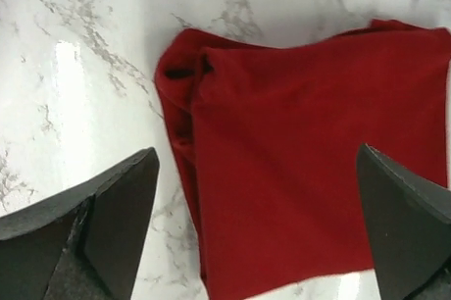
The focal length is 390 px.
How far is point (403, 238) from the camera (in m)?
0.099
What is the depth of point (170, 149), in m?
0.295
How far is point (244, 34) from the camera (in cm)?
28.7
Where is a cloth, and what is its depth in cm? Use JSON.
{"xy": [268, 125], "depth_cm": 28.7}
